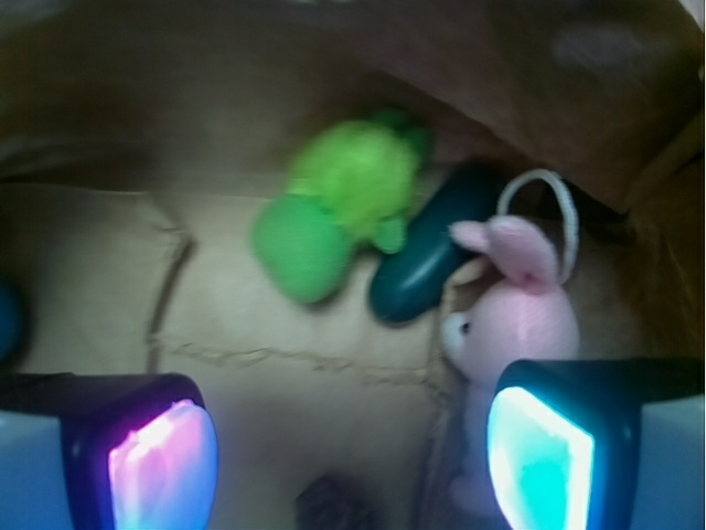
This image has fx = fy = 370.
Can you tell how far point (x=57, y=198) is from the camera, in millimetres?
139 mm

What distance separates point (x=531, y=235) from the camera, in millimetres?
81 mm

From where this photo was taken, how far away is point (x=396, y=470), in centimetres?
13.0 cm

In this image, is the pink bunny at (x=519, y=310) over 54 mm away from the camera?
yes

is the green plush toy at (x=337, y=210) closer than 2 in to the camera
no

